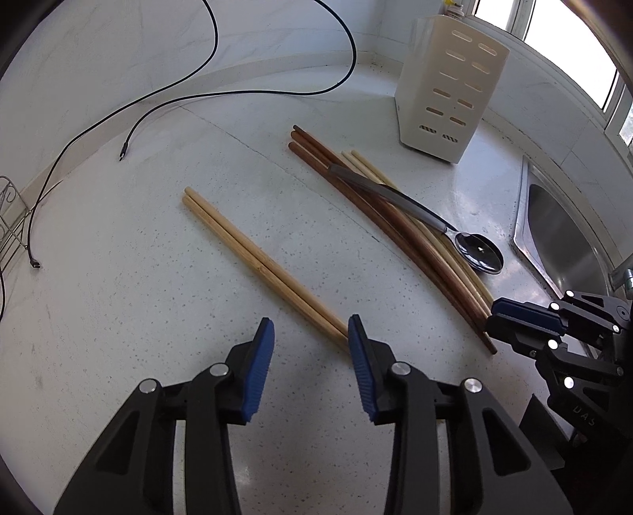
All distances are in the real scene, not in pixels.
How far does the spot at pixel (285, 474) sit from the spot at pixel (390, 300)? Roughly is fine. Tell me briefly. Close to 12 centimetres.
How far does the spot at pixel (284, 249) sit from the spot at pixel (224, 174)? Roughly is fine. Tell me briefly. Close to 10 centimetres.
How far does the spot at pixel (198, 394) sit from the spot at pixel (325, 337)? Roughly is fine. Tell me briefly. Close to 8 centimetres.
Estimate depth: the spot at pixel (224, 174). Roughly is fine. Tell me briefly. 19 centimetres from the camera.
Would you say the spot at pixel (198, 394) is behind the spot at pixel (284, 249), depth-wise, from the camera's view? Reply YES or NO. NO
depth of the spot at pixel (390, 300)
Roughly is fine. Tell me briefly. About 15 centimetres.
